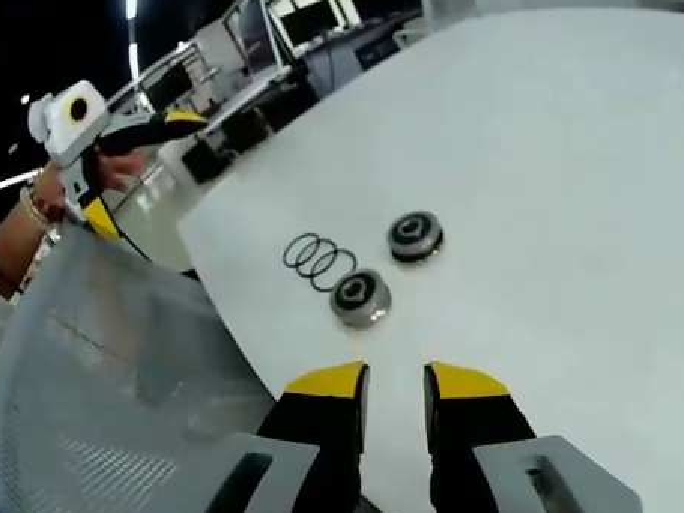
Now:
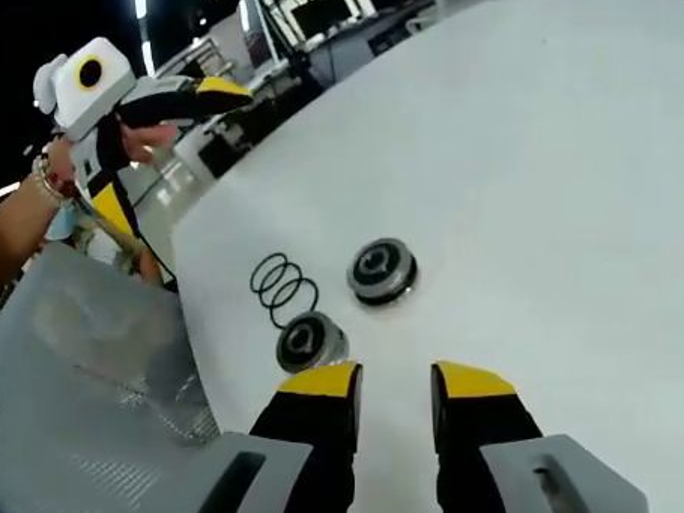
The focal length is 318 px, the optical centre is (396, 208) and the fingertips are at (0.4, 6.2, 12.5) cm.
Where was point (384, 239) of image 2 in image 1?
[415, 213]
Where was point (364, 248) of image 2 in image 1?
[399, 219]
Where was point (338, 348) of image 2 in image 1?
[386, 296]
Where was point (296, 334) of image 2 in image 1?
[349, 286]
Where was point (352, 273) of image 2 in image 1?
[391, 236]
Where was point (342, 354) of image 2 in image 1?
[388, 302]
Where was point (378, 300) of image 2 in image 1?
[414, 257]
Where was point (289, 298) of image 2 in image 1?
[327, 267]
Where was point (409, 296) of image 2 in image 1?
[437, 256]
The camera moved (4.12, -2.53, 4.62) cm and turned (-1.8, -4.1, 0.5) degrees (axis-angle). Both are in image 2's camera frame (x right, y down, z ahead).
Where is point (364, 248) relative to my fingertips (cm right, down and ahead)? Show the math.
Same point in image 1: (399, 219)
Lens distortion: small
Corrected for the turn = (399, 219) rotated by (1.8, 4.1, -0.5) degrees = (422, 209)
Parallax in x = 422 - 364 = 58 px
Pixels from centre = 422 - 396 = 26 px
Depth = (focal length * move right - pixels from centre * move ahead) / parallax = (318 * 4.12 - 26 * 4.62) / 58 = (1310.16 - 120.12) / 58 = 1190.04 / 58 = 20.5 cm
Right of the camera = (x - centre x) * depth / focal length = (364 - 396) * 20.5 / 318 = -2.1 cm
Down from the camera = (y - centre y) * depth / focal length = (248 - 208) * 20.5 / 318 = 2.6 cm
From the fingertips = (right, down, depth) - fingertips = (-2.1, 2.6, 20.5) - (0.4, 6.2, 12.5) = (-2.5, -3.6, 8.0) cm
Between the fingers? no
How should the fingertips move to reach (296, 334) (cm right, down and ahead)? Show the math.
Same point in image 1: (349, 286)
Lens distortion: too large to triangulate
Depth by eye: about 16.7 cm
Right of the camera: about -5.7 cm
Down from the camera: about 7.3 cm
From the fingertips = (right, down, depth) - fingertips = (-5.7, 7.3, 16.7) - (0.4, 6.2, 12.5) = (-6.1, 1.1, 4.2) cm
Between the fingers? no
